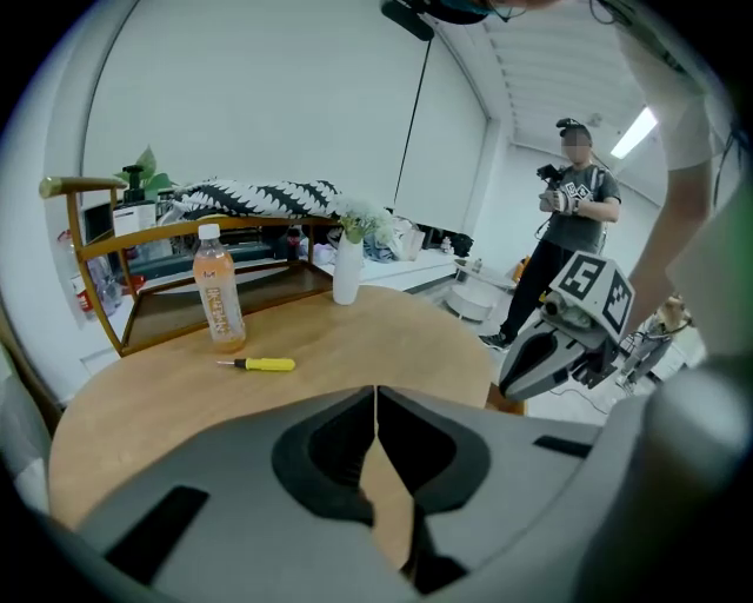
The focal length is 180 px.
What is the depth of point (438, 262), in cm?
190.4
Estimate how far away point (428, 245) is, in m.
2.099
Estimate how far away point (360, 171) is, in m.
0.934
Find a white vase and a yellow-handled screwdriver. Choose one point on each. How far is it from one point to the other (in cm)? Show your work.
White vase: at (348, 260), depth ≈ 44.5 cm
Yellow-handled screwdriver: at (244, 363), depth ≈ 25.1 cm
Gap in the image plane ≈ 25.7 cm
Depth gap = 44.5 - 25.1 = 19.4 cm
Total distance = √(gap in the image plane² + depth gap²) = √(25.7² + 19.4²) = 32.2 cm
